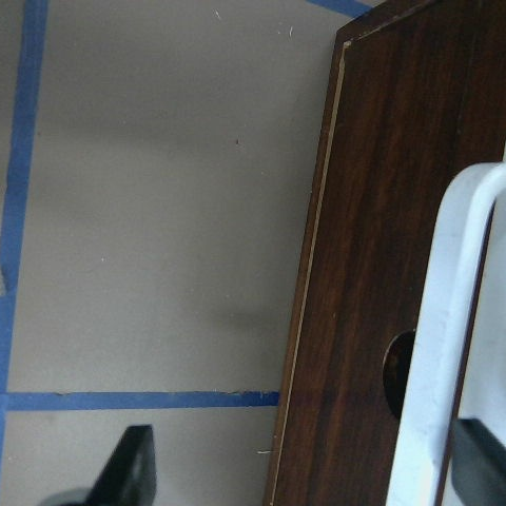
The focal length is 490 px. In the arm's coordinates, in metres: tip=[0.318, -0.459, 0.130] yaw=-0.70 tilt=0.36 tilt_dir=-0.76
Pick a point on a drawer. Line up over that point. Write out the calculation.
Drawer: at (400, 190)
Going straight down, the gripper lands at: (204, 330)
Offset right in the image ≈ 0.073 m
Offset up in the image ≈ 0.080 m
Image right, in the arm's axes = (cos(yaw), sin(yaw)) = (cos(-0.70), sin(-0.70)) = (0.765, -0.644)
Image up, in the arm's axes = (-sin(yaw), cos(yaw)) = (0.644, 0.765)
Move = offset right × image right + offset up × image up = 0.073 × (0.765, -0.644) + 0.080 × (0.644, 0.765) = (0.107, 0.014) m
Target = tip + move = (0.318, -0.459) + (0.107, 0.014) = (0.425, -0.445) m
Length of the move = √(0.107² + 0.014²) = 0.108 m
Lined up before the move (within 0.02 m)? 0.108 ≥ 0.02, so no
